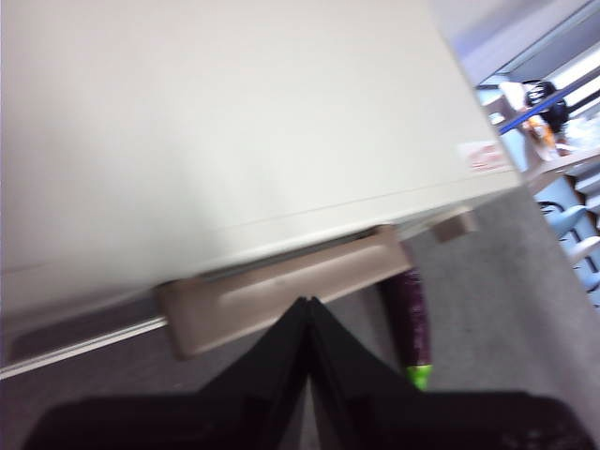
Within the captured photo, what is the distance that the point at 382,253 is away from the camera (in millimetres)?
220

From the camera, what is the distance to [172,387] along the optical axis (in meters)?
0.320

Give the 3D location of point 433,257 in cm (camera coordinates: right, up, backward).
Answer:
(16.5, -4.1, -55.5)

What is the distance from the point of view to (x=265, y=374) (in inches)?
3.35

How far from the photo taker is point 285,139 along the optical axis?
0.638 ft

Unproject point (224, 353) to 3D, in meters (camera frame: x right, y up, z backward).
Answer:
(-0.068, -0.106, -0.351)

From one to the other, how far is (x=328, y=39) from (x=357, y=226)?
0.380ft

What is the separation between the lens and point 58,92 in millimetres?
145

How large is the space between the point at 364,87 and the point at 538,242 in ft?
2.003

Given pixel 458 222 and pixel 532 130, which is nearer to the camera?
pixel 458 222

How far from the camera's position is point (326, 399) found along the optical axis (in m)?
0.092

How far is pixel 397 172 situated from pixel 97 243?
15.5 centimetres

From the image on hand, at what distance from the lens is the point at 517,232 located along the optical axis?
70.3 centimetres

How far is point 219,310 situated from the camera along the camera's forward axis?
0.160 m

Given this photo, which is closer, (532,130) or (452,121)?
(452,121)

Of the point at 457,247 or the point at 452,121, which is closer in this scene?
the point at 452,121

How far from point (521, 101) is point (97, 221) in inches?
75.86

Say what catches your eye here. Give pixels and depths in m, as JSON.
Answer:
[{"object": "beige handle", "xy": [280, 292], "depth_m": 0.177}]
